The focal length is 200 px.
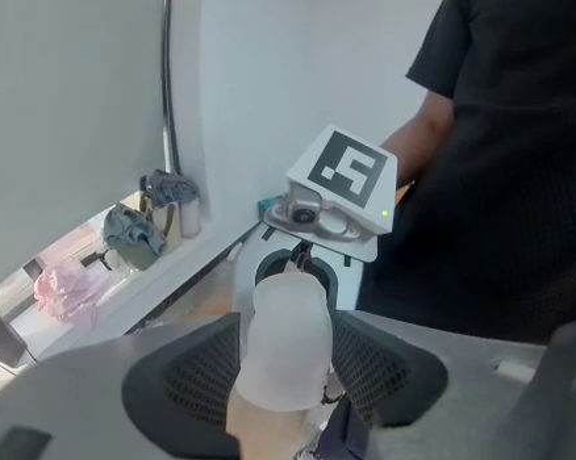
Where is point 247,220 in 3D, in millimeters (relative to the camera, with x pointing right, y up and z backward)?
(-322, 77, -1568)

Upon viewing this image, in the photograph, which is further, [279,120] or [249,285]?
[279,120]

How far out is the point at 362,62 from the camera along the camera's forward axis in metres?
1.108

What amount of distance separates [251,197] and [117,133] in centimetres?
96.7

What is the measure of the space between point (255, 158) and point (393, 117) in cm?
107.8

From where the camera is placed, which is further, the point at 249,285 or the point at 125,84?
the point at 125,84

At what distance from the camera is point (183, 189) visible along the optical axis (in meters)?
0.944

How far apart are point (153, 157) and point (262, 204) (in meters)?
0.883

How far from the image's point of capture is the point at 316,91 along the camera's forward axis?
1374 mm

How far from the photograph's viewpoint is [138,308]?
0.881 meters

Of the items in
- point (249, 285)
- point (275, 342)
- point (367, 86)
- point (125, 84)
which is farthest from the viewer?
point (367, 86)

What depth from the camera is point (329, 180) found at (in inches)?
6.01

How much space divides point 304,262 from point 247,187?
1.294 meters

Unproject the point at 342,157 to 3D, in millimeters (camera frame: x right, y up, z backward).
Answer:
(46, 60, -154)

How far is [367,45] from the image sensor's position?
1023 mm

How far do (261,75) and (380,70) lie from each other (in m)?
0.870

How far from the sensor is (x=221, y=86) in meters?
0.812

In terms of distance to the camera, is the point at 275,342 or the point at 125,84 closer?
the point at 275,342

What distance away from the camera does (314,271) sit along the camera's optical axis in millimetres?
169

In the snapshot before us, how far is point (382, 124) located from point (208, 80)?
1.238 metres

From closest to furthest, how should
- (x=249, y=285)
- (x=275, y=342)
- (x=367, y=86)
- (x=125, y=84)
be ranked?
1. (x=275, y=342)
2. (x=249, y=285)
3. (x=125, y=84)
4. (x=367, y=86)

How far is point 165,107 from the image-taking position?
83.4 cm

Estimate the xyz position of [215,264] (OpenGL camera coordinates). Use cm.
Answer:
(-52.8, -25.8, -138.9)
